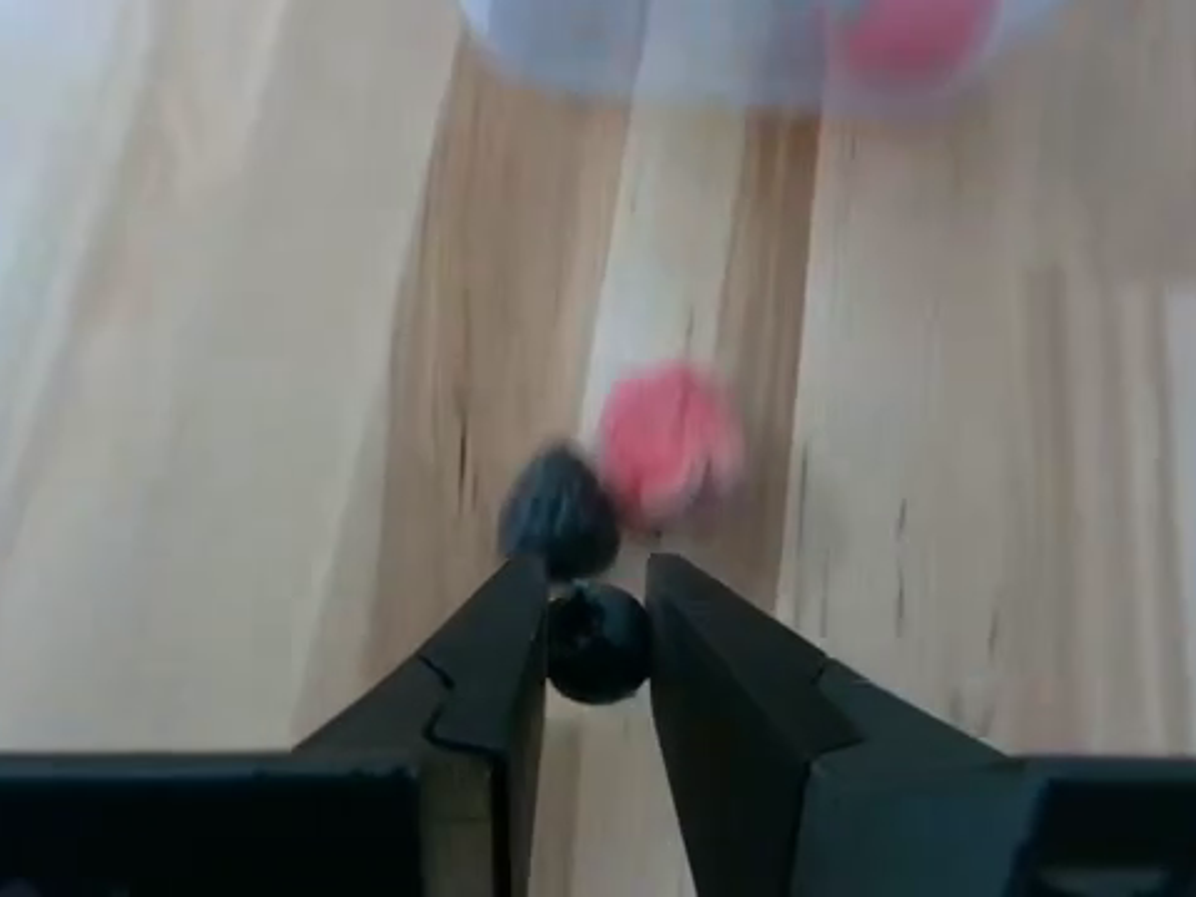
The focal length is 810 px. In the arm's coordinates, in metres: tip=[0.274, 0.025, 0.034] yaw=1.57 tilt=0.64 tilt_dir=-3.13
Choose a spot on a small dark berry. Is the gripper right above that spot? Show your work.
Small dark berry: at (599, 646)
Spot straight below the gripper: (611, 597)
Gap right in the picture: about -0.003 m
Gap up in the picture: about -0.007 m
Picture right, in the arm's axes = (cos(yaw), sin(yaw)) = (cos(1.57), sin(1.57)) = (0.001, 1.000)
Picture up, in the arm's axes = (-sin(yaw), cos(yaw)) = (-1.000, 0.001)
Move = gap right * picture right + gap up * picture up = -0.003 * (0.001, 1.000) + (-0.007) * (-1.000, 0.001) = (0.007, -0.003) m
Target = tip + move = (0.274, 0.025) + (0.007, -0.003) = (0.281, 0.022) m
Length of the move = sqrt(0.007^2 + (-0.003)^2) = 0.008 m
Lined up (within 0.02 m)? 0.008 < 0.02, so yes
